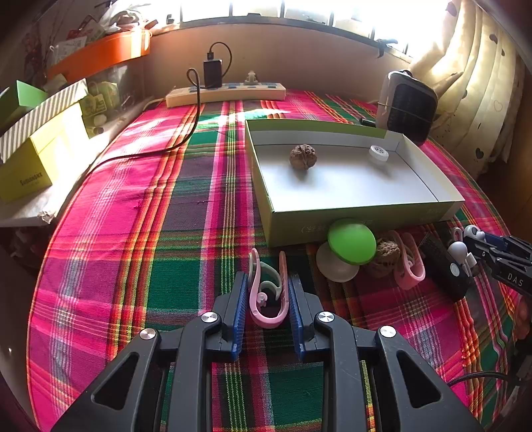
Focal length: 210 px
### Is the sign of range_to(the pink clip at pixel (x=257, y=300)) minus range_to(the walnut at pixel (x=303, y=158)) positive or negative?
negative

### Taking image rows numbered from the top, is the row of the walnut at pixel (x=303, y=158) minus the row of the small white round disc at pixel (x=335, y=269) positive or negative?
negative

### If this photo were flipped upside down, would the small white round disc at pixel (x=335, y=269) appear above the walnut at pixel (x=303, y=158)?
yes

